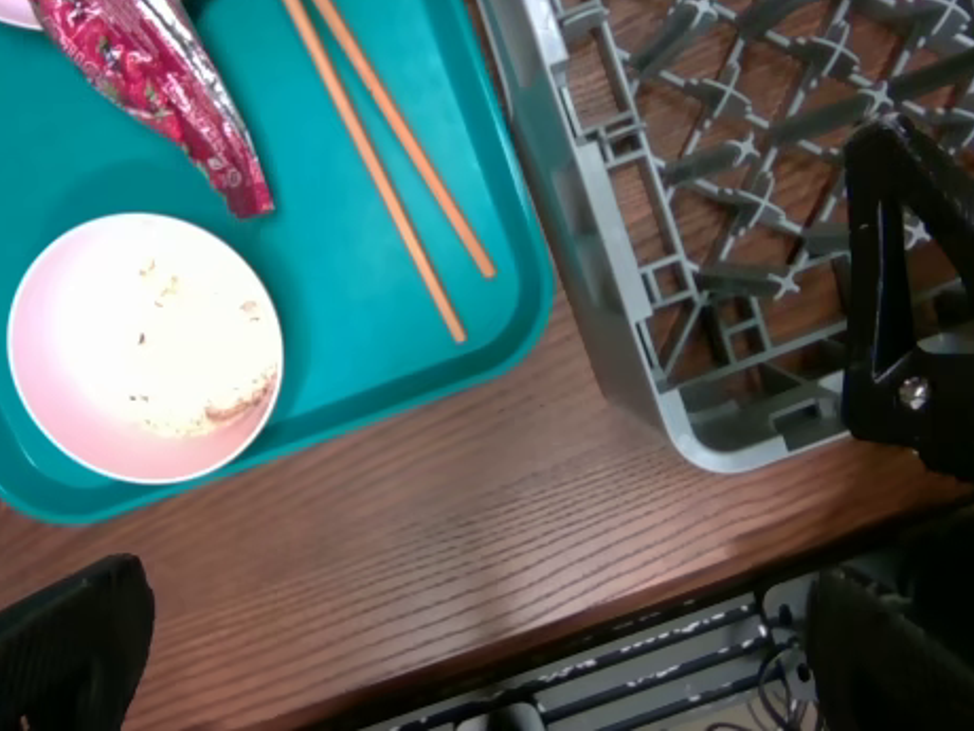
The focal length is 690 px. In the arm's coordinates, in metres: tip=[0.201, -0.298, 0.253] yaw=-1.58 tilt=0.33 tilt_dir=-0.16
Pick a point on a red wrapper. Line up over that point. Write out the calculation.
Red wrapper: at (151, 75)
Where the gripper would land: (455, 352)
Offset right in the image ~ -0.129 m
Offset up in the image ~ 0.124 m
Image right, in the arm's axes = (cos(yaw), sin(yaw)) = (cos(-1.58), sin(-1.58)) = (-0.009, -1.000)
Image up, in the arm's axes = (-sin(yaw), cos(yaw)) = (1.000, -0.009)
Move = offset right * image right + offset up * image up = -0.129 * (-0.009, -1.000) + 0.124 * (1.000, -0.009) = (0.125, 0.128) m
New position = tip + move = (0.201, -0.298) + (0.125, 0.128) = (0.326, -0.170) m
Distance to move = sqrt(0.125**2 + 0.128**2) = 0.179 m
Lined up already (within 0.02 m)? 0.179 >= 0.02, so no
